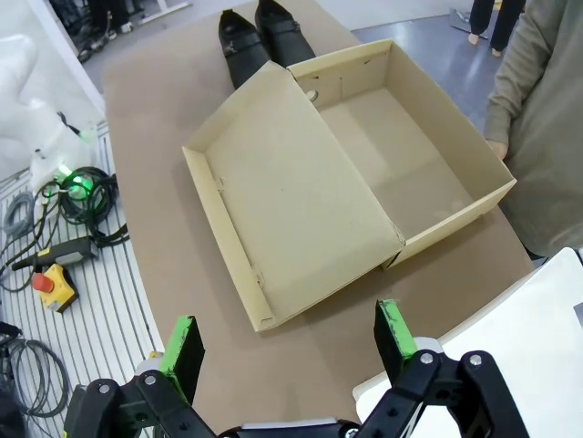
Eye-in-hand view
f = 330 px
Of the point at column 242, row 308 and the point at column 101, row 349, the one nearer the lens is the point at column 242, row 308.
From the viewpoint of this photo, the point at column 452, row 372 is 0.09m away.
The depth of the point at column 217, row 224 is 0.49m.
